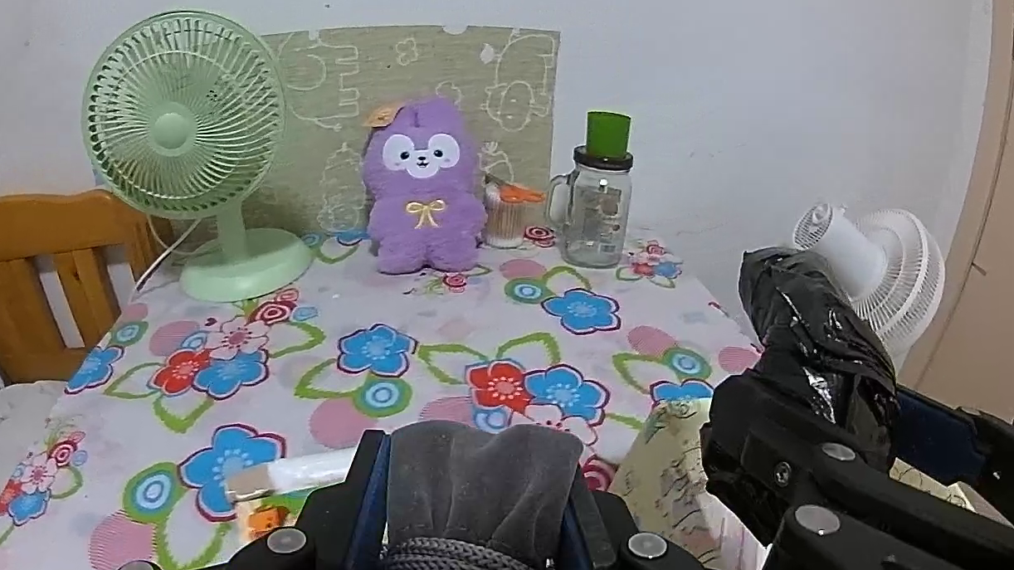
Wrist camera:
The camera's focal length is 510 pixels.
Horizontally speaking, is the green lid between the purple plush toy and the right edge of the image?

yes

Which would a tape measure from the camera show a bigger reading for, the green lid or the grey velvet drawstring pouch?

the green lid

Suppose a leash fixed at the camera lets a toy go as far as the grey velvet drawstring pouch at most. Could the toy get to the purple plush toy?

no

Using the usual image convention with the origin at the top-left corner, which has a greater row index: the green lid or the grey velvet drawstring pouch?

the grey velvet drawstring pouch

If a reach ended at the grey velvet drawstring pouch instead of the green desk fan, which way must the arm go to fix it, right or left?

left

Suppose the robot spins its wrist half a turn around the camera's viewing axis. Would the green desk fan then appear left or right of the purple plush toy?

right

